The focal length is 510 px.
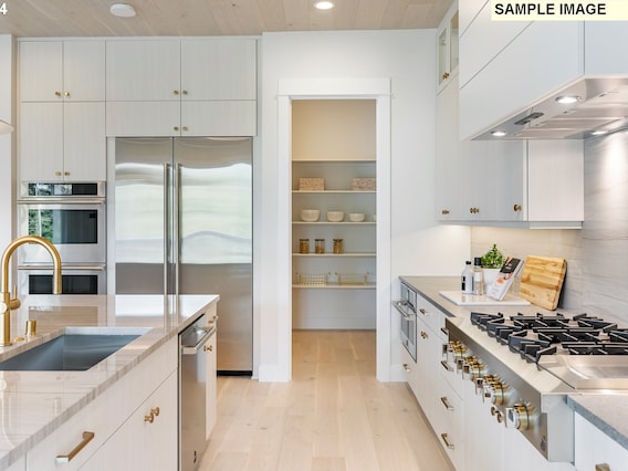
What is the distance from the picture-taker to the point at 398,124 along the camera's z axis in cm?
407

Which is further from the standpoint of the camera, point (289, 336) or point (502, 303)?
point (289, 336)

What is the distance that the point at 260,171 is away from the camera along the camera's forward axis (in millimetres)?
4196

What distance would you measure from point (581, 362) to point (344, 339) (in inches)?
165

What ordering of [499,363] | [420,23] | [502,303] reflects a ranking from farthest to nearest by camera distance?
[420,23]
[502,303]
[499,363]

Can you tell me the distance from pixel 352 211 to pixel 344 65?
2.27 m

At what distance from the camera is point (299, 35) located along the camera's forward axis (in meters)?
4.05

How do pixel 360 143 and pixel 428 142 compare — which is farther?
pixel 360 143

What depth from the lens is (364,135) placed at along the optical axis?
5.95 metres

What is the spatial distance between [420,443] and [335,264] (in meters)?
3.28

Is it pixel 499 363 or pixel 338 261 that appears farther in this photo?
pixel 338 261

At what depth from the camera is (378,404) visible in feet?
11.8

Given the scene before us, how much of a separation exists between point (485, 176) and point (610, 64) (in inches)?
59.5

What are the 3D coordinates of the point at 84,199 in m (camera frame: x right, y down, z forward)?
(-1.90, -0.30, 4.21)

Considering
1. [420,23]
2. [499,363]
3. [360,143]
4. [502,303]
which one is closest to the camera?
[499,363]

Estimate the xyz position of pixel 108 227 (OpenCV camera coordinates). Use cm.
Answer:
(-172, -7, 427)

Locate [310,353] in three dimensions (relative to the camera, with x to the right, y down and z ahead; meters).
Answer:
(-0.04, 1.16, 5.01)

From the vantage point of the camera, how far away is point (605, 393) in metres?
1.25

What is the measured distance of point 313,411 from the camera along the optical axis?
346 centimetres

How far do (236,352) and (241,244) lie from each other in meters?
0.89

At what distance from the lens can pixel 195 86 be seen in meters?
4.17

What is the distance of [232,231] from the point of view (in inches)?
164

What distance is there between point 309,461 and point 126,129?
2.96 meters
